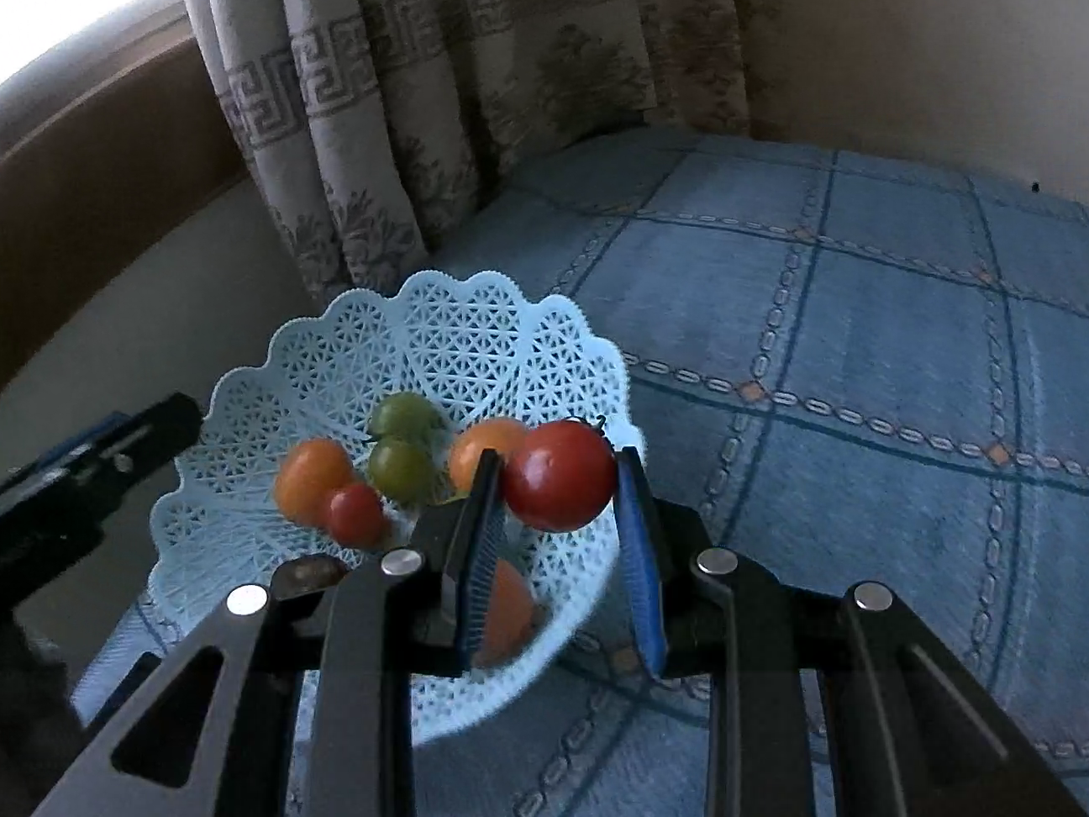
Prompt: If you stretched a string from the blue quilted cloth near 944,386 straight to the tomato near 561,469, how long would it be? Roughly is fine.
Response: approximately 205 mm

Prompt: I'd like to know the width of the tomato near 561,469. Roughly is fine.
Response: approximately 24 mm

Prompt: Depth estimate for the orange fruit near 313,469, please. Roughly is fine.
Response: approximately 207 mm

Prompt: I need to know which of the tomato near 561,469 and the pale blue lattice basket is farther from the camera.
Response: the pale blue lattice basket

